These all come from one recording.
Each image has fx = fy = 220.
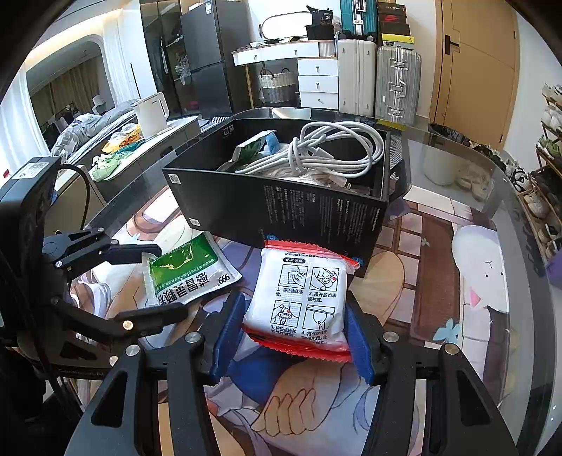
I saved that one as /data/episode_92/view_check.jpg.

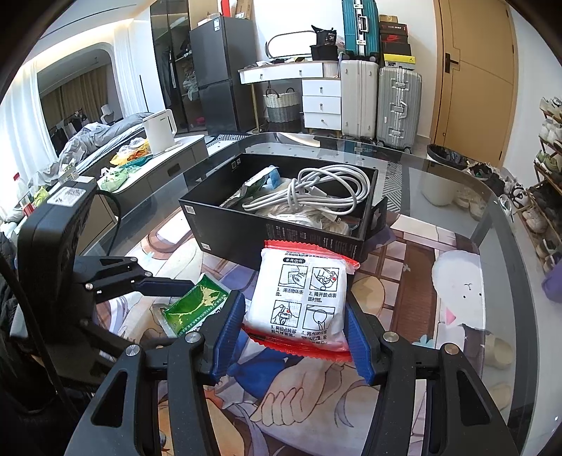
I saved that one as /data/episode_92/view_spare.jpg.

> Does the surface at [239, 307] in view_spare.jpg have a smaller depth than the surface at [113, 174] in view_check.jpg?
yes
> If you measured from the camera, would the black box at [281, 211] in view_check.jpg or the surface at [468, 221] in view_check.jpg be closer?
the black box at [281, 211] in view_check.jpg
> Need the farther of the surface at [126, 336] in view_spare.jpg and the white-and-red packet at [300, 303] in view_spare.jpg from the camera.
the surface at [126, 336] in view_spare.jpg
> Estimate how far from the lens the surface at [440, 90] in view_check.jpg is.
130.3 cm
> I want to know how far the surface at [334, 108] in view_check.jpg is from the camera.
159.0 cm
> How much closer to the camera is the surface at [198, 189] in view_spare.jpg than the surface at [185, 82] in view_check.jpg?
157.8 cm
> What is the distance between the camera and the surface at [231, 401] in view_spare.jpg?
13.0 cm
